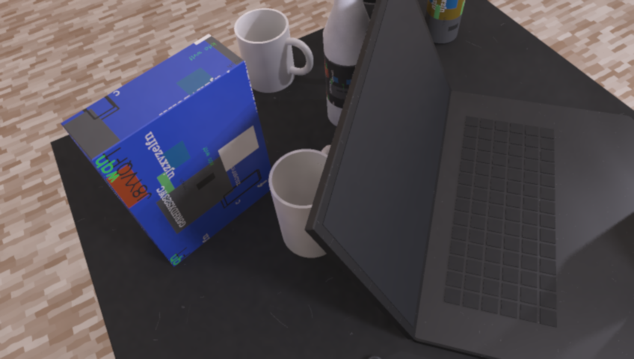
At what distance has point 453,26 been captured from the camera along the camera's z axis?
27.50 inches

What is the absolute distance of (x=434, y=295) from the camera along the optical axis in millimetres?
493

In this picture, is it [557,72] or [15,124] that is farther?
[15,124]

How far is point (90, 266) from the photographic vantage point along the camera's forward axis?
549 millimetres

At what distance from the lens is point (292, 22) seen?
2132mm

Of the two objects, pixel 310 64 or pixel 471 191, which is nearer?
pixel 471 191

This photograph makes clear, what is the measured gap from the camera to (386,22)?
0.467 m

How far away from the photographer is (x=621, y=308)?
47.5 cm

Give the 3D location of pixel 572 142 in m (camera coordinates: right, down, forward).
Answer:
(0.325, -0.047, 0.594)

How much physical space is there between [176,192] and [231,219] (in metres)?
0.115

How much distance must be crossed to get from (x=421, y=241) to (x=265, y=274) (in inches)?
7.00

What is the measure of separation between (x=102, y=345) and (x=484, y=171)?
1.247 meters

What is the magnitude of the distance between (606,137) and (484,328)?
12.23 inches

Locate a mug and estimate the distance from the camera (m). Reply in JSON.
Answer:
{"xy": [271, 54], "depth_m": 0.634}

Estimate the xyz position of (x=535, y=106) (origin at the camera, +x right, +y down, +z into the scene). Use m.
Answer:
(0.295, -0.098, 0.630)

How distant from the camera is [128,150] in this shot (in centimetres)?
39.0

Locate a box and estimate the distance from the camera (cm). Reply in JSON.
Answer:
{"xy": [180, 146], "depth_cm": 43.1}

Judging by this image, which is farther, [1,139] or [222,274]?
[1,139]

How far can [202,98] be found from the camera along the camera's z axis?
415 millimetres
